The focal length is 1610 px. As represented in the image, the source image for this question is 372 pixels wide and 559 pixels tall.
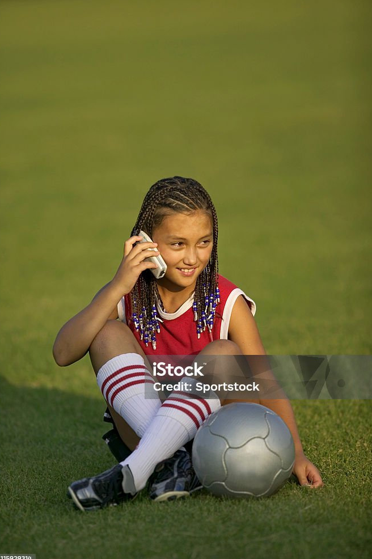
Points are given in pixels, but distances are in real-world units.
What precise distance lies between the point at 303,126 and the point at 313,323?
2564cm

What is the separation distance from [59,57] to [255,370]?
4354 centimetres

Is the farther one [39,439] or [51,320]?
[51,320]

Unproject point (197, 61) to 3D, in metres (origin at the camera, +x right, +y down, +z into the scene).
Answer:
(0.36, -6.67, 49.19)

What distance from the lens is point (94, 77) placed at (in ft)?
160

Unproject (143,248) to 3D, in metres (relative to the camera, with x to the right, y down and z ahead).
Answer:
(-0.20, -0.15, 7.65)

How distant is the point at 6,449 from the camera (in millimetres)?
9233

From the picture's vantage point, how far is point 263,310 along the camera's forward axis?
53.8ft

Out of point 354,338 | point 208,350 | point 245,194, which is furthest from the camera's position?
point 245,194

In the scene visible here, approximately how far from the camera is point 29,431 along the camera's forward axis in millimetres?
10124

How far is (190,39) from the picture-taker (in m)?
49.3

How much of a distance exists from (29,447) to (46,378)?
11.5 ft

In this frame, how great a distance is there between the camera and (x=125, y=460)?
6.81m

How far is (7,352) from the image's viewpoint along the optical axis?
47.0 feet

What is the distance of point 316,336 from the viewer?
47.5 feet

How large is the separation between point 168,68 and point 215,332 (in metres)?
41.0

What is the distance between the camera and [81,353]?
7640 millimetres

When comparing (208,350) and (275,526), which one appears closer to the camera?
(275,526)

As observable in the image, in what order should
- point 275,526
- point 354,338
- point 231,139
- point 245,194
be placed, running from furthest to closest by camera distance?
point 231,139 → point 245,194 → point 354,338 → point 275,526

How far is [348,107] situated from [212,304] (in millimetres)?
35842

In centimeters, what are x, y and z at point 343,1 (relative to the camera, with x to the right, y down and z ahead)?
(454, -799, 4622)

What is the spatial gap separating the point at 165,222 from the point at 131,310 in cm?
61

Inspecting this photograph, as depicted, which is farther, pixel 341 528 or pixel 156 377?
pixel 156 377
